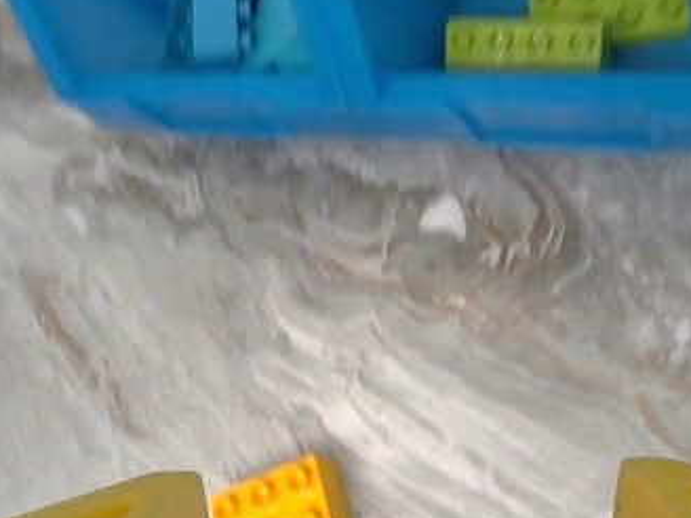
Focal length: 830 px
**Question:** distance from camera to the surface at [679, 390]? Answer in millimetres. Roughly is fine. Leave out the unit.
**Answer:** 282

**Question:** distance from camera to the blue bin at [609, 108]? Answer in millimetres. Roughly is fine. Leave out the unit.
**Answer:** 266

**Question:** distance from camera to the surface at [289, 335]? Answer in millimetres. Roughly is fine. Leave out the unit.
**Answer:** 356

**Question:** distance from camera to the surface at [466, 78]? Answer in millimetres. Roughly is fine. Leave out the unit.
**Answer:** 289

